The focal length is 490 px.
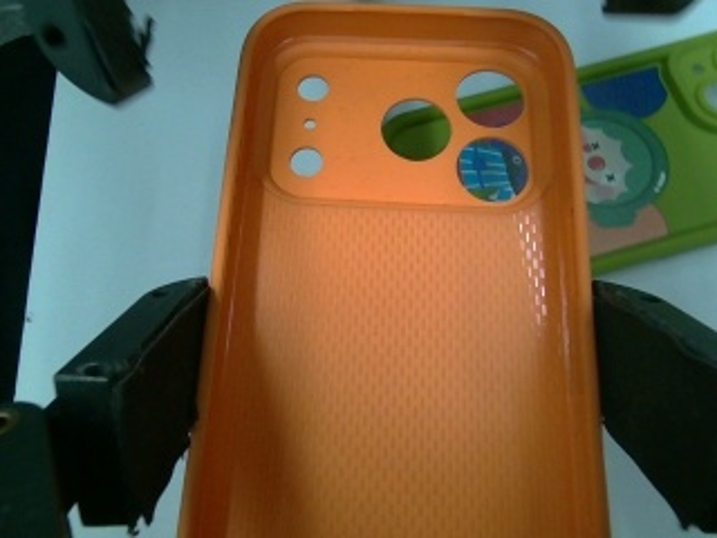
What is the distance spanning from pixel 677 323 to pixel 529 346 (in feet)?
0.077

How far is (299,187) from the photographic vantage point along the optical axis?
9.7cm

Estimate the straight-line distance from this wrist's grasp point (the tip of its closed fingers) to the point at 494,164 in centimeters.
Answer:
8.0

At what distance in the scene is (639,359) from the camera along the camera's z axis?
75 millimetres

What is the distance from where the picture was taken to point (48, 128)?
0.193 meters

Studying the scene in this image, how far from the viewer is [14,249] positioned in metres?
0.191

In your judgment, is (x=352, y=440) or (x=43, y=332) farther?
(x=43, y=332)

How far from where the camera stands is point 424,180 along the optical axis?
97mm

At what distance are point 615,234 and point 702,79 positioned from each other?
71mm

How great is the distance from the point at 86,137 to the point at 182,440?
0.161m

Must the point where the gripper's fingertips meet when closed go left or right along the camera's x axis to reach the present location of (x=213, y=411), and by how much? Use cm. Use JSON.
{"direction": "left", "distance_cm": 3.1}

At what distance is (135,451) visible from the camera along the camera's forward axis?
0.062 meters

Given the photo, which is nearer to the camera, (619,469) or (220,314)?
(220,314)

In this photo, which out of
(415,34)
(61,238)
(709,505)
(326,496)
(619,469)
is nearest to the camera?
(709,505)

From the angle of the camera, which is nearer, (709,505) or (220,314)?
(709,505)

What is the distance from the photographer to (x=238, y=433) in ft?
0.280

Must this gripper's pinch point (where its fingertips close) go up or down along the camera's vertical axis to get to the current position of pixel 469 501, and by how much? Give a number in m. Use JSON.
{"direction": "down", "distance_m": 0.032}

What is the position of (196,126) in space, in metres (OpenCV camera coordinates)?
(-0.064, -0.056, 0.191)

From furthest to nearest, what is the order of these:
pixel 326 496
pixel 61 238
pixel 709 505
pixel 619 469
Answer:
pixel 61 238, pixel 619 469, pixel 326 496, pixel 709 505

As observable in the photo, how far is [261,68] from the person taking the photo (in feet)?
0.331

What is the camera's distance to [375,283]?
92 mm

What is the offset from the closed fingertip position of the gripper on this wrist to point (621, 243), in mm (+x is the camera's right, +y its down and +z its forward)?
(79, -15, 46)

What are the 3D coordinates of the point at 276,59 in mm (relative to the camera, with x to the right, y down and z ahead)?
(-17, -45, 103)

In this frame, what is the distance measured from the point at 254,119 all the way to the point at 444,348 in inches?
2.31

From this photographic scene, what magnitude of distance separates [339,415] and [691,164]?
15.4cm

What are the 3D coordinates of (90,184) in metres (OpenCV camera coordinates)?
(-0.103, -0.032, 0.185)
